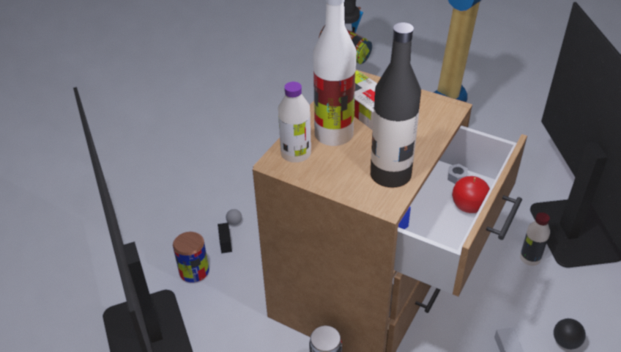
The distance from the camera to the box at <224, 237> comes out to 6 feet.
Along the camera's viewing axis, the spot at pixel <341, 320> is 5 feet out.
The depth of the spot at pixel <364, 246> is 4 feet.
